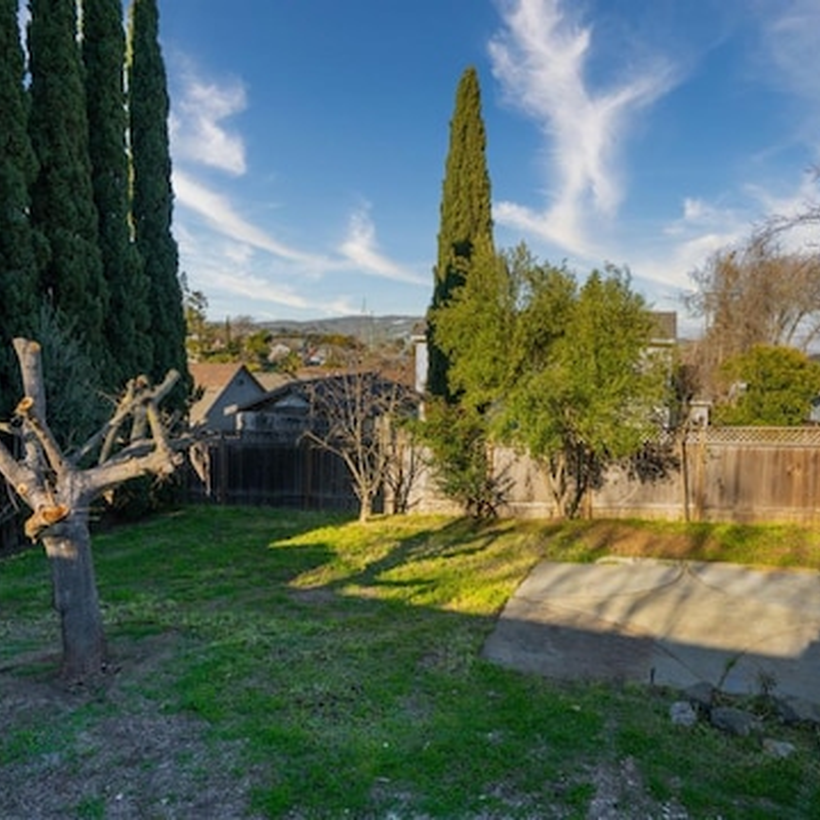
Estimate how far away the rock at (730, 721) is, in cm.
374.0
